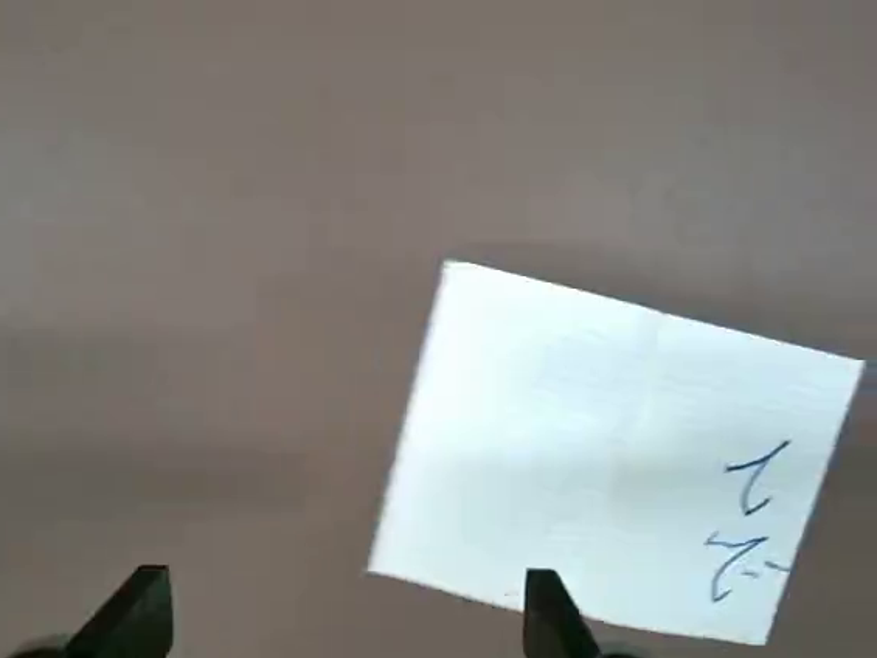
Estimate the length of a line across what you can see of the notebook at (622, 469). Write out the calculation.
Actual size ~ 27.9 cm
Opposite edges: (405, 415), (809, 516)
Apparent size = sqrt((809 - 405)**2 + (516 - 415)**2) = 416 px
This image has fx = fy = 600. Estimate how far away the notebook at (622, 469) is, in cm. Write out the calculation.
Distance = focal length * actual size / apparent size = 600 * 27.9 / 416 = 40.2 cm
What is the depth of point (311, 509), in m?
0.389
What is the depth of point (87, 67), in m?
0.340
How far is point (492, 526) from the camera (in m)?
0.393
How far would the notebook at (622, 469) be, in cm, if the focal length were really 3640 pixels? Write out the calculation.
Distance = focal length * actual size / apparent size = 3640 * 27.9 / 416 = 244.1 cm
